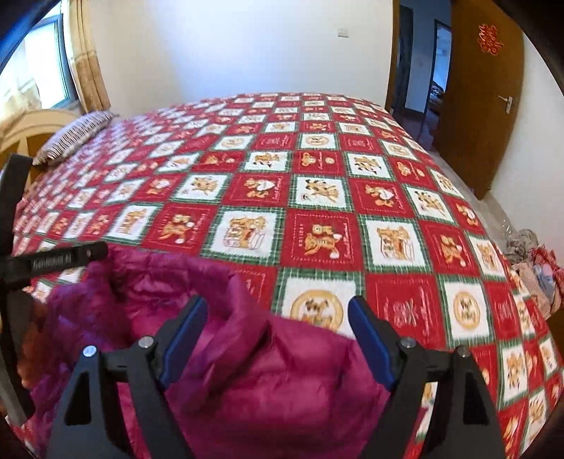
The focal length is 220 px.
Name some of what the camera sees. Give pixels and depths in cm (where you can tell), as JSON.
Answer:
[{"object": "striped pillow", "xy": [74, 136]}, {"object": "wooden door", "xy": [483, 99]}, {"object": "jacket", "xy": [264, 371], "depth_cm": 14.0}, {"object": "quilt", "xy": [317, 198], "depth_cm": 30.8}]

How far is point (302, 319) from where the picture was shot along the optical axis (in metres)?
0.20

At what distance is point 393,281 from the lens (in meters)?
0.21

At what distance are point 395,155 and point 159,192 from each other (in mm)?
483

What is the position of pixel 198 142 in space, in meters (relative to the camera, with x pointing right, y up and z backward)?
(-0.190, 0.243, -0.472)

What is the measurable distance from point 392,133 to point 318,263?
0.49 metres

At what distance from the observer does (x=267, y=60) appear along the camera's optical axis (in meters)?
1.30

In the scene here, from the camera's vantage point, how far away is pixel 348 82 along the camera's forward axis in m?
1.39

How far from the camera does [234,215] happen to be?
11.47 inches

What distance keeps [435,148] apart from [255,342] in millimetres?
2769

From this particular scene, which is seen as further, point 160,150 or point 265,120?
point 265,120

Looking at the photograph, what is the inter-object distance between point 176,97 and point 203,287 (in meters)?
2.06

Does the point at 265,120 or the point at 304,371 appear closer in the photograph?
the point at 304,371

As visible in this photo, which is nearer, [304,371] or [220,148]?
[304,371]

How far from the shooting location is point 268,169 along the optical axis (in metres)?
0.37

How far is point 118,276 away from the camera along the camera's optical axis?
0.635 feet

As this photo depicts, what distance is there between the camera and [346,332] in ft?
0.60

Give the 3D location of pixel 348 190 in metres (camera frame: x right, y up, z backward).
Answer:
(0.115, 0.080, -0.319)
